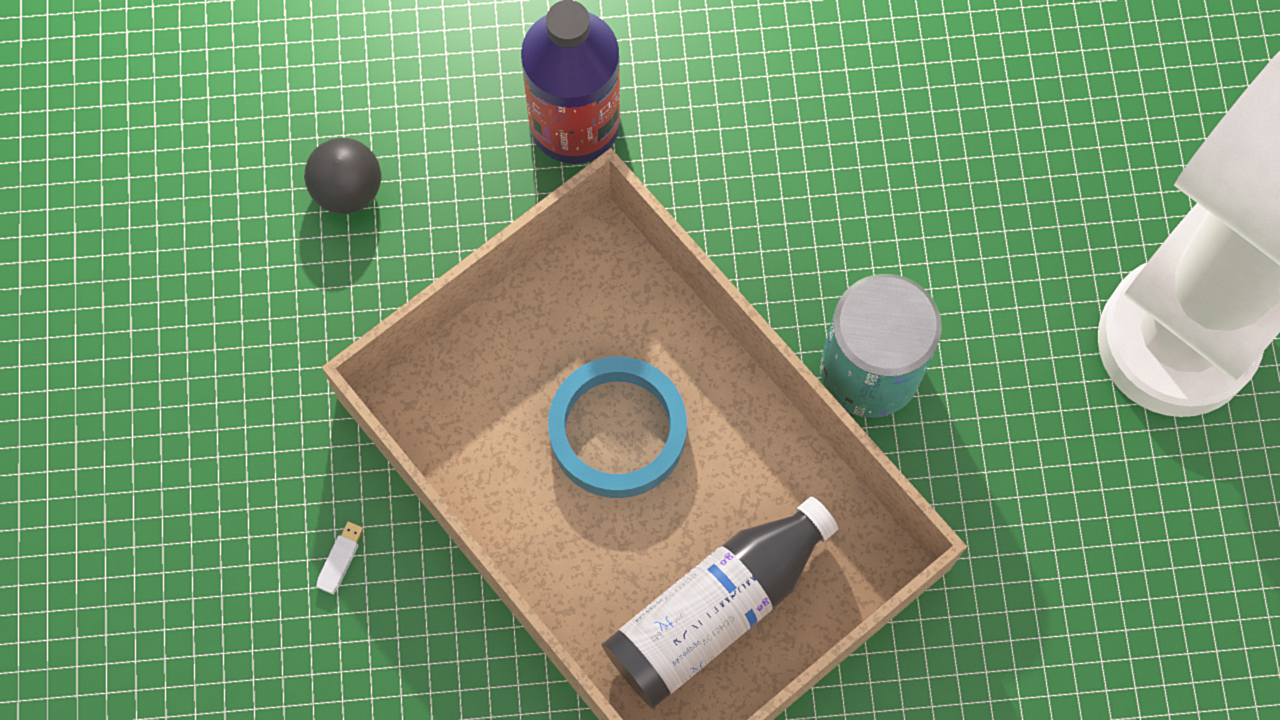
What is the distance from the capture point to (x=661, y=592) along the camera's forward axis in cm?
140.7

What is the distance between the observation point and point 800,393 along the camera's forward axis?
1.414m

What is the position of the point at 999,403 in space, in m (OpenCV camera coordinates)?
(0.263, 0.032, 1.454)

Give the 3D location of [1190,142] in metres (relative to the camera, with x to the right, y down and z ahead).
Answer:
(0.420, -0.166, 1.518)

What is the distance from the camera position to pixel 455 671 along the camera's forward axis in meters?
1.393

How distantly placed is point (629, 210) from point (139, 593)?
449mm

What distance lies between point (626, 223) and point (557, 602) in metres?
0.292

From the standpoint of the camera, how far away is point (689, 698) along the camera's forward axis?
138.5 centimetres

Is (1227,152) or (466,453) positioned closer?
(1227,152)

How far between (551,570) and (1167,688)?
1.443 ft

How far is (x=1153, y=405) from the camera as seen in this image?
4.716 feet

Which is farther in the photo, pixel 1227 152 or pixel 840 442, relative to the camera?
pixel 840 442

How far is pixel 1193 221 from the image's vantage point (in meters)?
1.321

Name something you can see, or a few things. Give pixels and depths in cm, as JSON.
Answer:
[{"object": "bottle", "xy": [716, 602], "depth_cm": 134.8}]

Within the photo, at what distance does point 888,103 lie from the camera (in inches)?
60.10

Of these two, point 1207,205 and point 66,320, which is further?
point 66,320

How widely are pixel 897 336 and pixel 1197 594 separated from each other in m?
0.292

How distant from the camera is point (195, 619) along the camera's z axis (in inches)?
55.25
